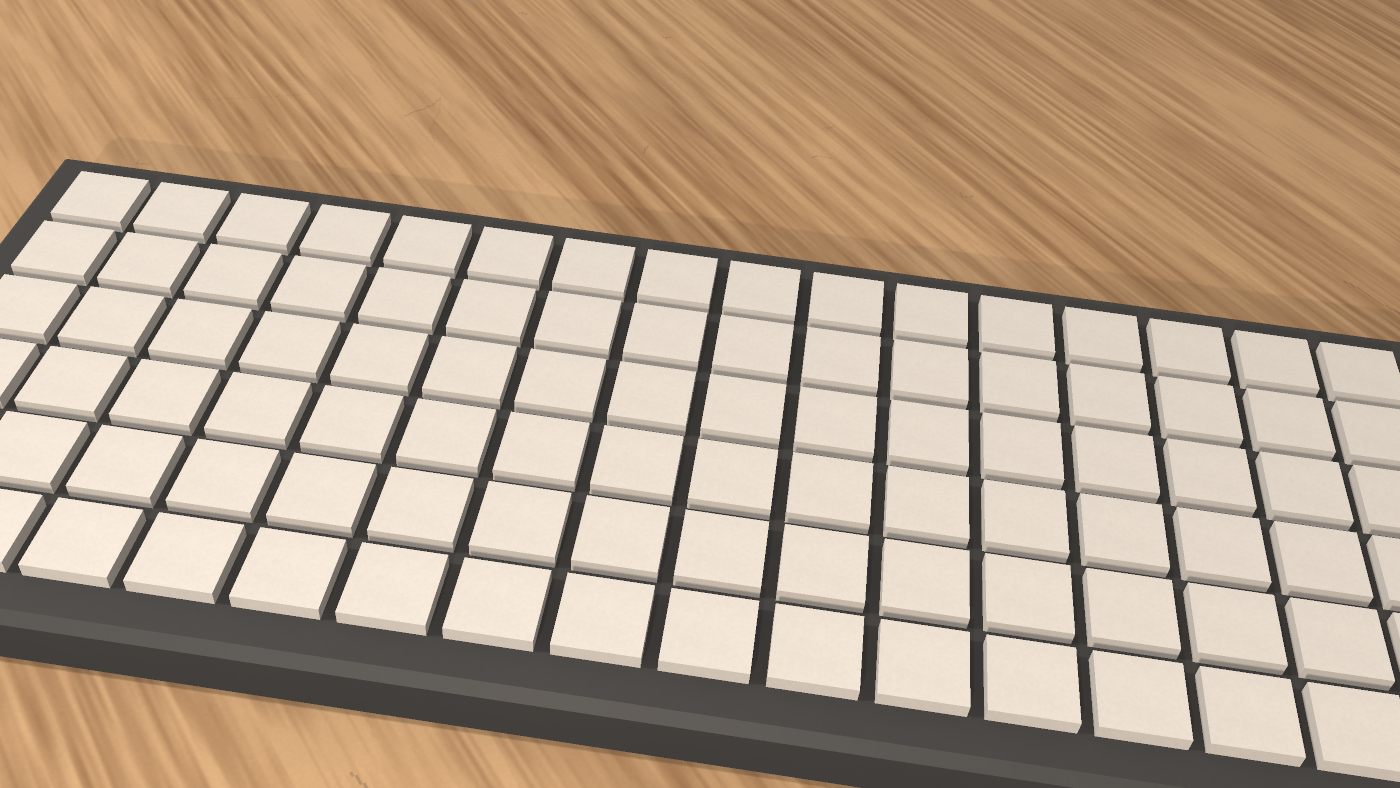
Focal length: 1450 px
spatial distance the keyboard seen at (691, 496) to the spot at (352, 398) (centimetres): 7.1
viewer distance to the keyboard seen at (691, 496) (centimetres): 27.8
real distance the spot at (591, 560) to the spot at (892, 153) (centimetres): 17.6
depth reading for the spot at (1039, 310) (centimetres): 32.5
